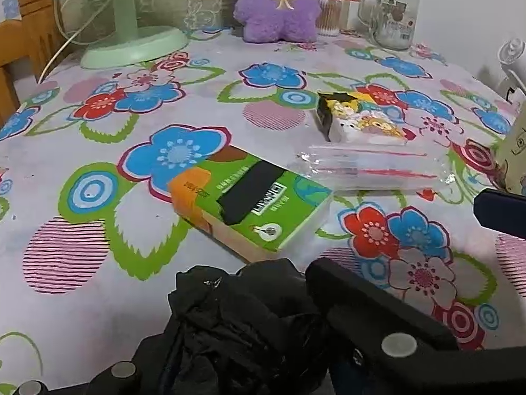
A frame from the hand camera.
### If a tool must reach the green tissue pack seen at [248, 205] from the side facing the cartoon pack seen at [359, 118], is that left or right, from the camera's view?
right

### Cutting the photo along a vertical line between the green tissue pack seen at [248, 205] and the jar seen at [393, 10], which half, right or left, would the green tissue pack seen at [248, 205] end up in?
left

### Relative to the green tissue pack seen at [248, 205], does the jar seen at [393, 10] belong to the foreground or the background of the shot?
the background

